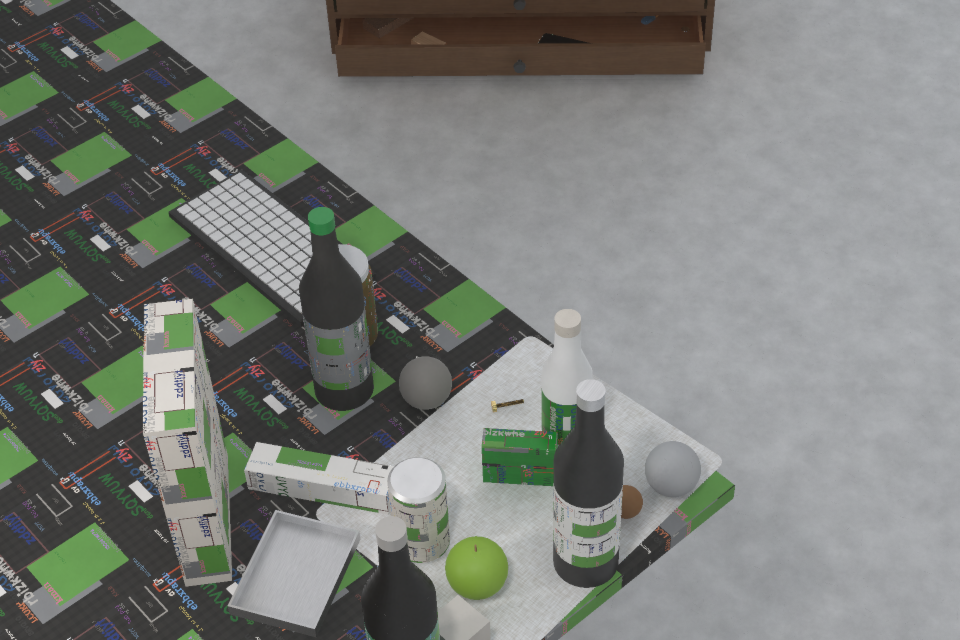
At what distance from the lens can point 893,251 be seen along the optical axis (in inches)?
131.34

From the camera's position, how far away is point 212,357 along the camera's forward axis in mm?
2153

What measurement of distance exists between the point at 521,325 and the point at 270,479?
1.345 feet

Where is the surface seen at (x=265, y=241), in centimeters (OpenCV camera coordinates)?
(-29.6, -10.8, 227.7)

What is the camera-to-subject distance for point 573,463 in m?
1.749

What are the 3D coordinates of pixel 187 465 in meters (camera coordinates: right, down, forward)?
(-0.311, 0.155, 1.751)

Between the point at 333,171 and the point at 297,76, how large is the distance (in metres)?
0.348

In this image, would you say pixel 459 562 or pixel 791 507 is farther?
pixel 791 507

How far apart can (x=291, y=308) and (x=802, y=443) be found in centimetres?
119.0

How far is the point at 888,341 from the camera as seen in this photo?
316.7cm

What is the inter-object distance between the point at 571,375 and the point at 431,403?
22.3 cm

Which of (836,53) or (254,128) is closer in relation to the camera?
(254,128)

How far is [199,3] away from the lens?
13.104ft

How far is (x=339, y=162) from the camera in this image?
3.575 m

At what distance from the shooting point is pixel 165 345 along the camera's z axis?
70.39 inches

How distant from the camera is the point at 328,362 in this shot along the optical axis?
6.623 feet
